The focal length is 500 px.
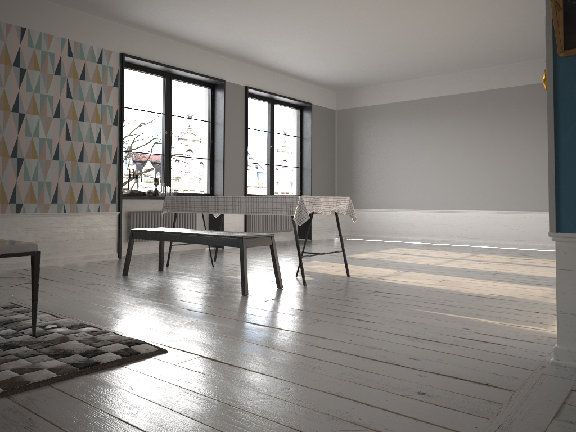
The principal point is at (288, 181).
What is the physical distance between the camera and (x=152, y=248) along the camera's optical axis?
7.01 metres

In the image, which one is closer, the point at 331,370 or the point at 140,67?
the point at 331,370

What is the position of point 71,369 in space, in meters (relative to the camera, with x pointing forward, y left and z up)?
(2.10, 0.92, -0.79)

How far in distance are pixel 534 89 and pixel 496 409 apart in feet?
23.9

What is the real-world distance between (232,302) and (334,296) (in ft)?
2.65

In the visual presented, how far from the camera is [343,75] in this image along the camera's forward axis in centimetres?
894

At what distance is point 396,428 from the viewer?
63.2 inches

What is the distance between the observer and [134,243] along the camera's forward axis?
680 centimetres

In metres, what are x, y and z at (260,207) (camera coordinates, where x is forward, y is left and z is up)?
(4.60, 0.26, -0.23)

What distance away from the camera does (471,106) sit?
853cm

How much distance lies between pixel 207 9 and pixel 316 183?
4573 mm

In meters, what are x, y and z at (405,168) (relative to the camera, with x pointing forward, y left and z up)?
(9.25, -2.19, 0.25)

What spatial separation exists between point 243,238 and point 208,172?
4.01 m

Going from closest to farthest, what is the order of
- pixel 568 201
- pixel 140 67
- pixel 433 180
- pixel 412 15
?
1. pixel 568 201
2. pixel 412 15
3. pixel 140 67
4. pixel 433 180

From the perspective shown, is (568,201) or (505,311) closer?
(568,201)

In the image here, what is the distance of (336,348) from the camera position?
2.48m

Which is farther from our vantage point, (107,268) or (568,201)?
(107,268)

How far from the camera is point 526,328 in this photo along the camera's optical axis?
290cm

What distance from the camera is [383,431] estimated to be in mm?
1591

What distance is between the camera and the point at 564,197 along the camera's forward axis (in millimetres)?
2272

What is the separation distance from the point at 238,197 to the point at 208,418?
10.4 ft

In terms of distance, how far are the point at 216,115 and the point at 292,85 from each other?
1943 mm

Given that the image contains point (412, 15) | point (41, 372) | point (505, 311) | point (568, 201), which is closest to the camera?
point (41, 372)
